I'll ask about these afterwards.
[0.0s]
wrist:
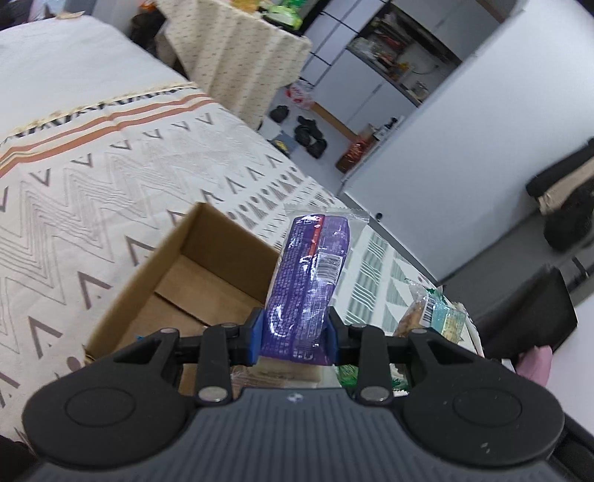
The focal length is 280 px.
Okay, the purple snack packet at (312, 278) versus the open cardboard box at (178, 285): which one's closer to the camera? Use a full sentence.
Depth-wise, of the purple snack packet at (312, 278) and the open cardboard box at (178, 285), the nearer is the purple snack packet.
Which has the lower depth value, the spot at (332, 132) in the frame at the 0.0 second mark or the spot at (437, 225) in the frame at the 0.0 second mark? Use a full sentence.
Out of the spot at (332, 132) in the frame at the 0.0 second mark and the spot at (437, 225) in the frame at the 0.0 second mark, closest to the camera is the spot at (437, 225) in the frame at the 0.0 second mark.
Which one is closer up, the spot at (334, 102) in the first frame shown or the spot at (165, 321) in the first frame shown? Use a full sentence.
The spot at (334, 102) in the first frame shown and the spot at (165, 321) in the first frame shown differ in depth, and the closer of them is the spot at (165, 321) in the first frame shown.
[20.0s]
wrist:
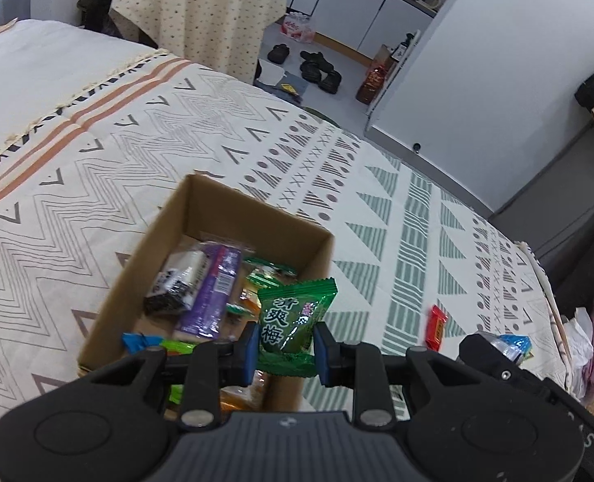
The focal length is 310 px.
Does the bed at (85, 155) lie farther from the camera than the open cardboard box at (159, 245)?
Yes.
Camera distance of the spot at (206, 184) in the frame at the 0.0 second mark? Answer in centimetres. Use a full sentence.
The spot at (206, 184) in the frame at the 0.0 second mark has a depth from the camera of 45.5 cm.
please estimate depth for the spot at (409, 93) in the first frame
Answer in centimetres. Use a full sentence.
The depth of the spot at (409, 93) in the first frame is 239.5 cm.
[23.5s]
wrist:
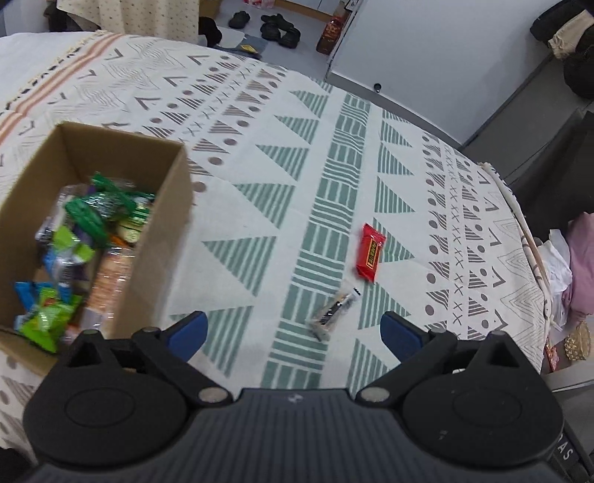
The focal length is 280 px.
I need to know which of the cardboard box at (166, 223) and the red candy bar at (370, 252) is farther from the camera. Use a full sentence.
In this photo, of the cardboard box at (166, 223) and the red candy bar at (370, 252), the more distant one is the red candy bar.
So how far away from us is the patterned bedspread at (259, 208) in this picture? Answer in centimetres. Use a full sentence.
From where the picture was taken, the patterned bedspread at (259, 208) is about 31.5 cm away.
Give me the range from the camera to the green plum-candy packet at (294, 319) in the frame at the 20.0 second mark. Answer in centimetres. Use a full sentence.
The camera sees the green plum-candy packet at (294, 319) in the frame at the 20.0 second mark at a depth of 14.0 cm.
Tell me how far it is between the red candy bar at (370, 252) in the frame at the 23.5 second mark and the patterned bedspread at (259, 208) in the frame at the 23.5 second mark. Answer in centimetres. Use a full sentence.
Measured point to point, the red candy bar at (370, 252) in the frame at the 23.5 second mark and the patterned bedspread at (259, 208) in the frame at the 23.5 second mark are 13.8 cm apart.
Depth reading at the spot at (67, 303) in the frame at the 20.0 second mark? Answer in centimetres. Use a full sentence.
The camera sees the spot at (67, 303) in the frame at the 20.0 second mark at a depth of 24.2 cm.
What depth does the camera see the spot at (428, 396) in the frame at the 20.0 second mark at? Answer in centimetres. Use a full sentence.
Relative to the camera, the spot at (428, 396) in the frame at the 20.0 second mark sits at a depth of 6.5 cm.
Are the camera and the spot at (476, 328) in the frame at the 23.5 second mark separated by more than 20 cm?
Yes.
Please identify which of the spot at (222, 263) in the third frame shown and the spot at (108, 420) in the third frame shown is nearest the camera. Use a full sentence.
Between the spot at (222, 263) in the third frame shown and the spot at (108, 420) in the third frame shown, the one closer to the camera is the spot at (108, 420) in the third frame shown.
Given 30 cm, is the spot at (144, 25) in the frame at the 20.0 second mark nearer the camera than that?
No.
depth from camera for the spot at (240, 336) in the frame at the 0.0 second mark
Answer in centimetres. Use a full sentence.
Relative to the camera, the spot at (240, 336) in the frame at the 0.0 second mark sits at a depth of 10.2 cm.
